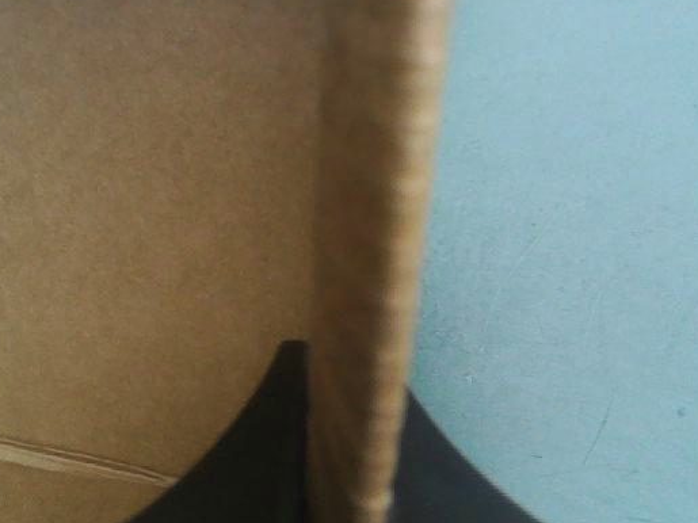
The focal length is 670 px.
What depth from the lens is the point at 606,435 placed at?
0.347m

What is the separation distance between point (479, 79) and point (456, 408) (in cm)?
19.2

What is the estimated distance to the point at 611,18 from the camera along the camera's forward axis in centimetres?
40.5

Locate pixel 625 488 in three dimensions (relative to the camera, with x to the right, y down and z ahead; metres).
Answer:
(0.133, 0.109, 0.341)

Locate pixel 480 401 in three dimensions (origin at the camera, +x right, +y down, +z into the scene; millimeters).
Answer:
(68, 72, 356)

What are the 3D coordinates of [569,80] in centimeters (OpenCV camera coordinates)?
(13.0, -10.7, 39.6)

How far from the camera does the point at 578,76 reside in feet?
1.301

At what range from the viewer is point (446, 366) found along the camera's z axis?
0.361 m

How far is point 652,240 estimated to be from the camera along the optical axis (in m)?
0.369

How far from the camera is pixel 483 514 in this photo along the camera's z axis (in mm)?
72

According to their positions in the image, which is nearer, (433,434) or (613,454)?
(433,434)

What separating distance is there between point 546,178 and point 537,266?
0.052 metres

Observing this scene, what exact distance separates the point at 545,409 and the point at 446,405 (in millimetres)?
49

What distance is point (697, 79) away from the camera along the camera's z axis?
390 mm

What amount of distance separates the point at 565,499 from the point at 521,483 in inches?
0.85

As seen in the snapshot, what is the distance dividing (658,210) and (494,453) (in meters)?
0.159

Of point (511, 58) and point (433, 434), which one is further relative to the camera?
point (511, 58)

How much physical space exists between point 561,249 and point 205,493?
327 millimetres

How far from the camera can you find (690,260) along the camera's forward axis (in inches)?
14.38

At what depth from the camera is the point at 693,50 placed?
0.395m

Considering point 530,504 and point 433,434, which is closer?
point 433,434
